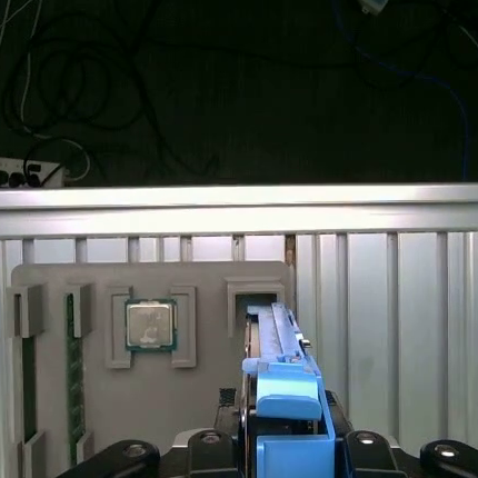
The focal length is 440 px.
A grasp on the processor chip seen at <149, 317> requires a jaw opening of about 3.5 centimetres.
